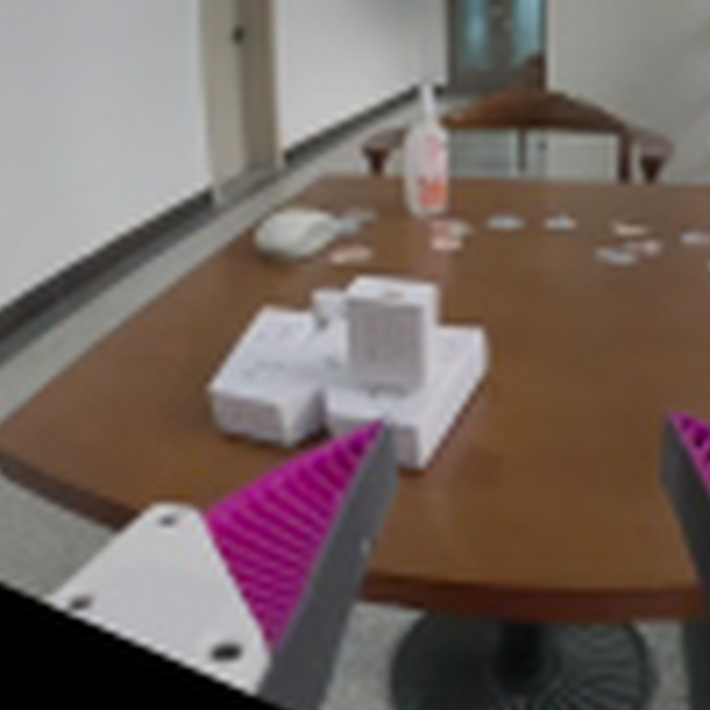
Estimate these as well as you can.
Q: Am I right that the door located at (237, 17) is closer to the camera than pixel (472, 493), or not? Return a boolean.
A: false
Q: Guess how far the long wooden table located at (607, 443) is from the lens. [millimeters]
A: The long wooden table located at (607, 443) sits about 334 mm away.
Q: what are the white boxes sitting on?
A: The white boxes are on the brown wooden table.
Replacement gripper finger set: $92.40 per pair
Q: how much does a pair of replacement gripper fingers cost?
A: $92.40
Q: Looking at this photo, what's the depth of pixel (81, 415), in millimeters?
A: That's 398 mm.
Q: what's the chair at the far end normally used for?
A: Sitting on
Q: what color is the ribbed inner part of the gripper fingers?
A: Magenta / purple-pink
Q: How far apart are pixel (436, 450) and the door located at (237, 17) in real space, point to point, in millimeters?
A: It comes to 3988 mm.
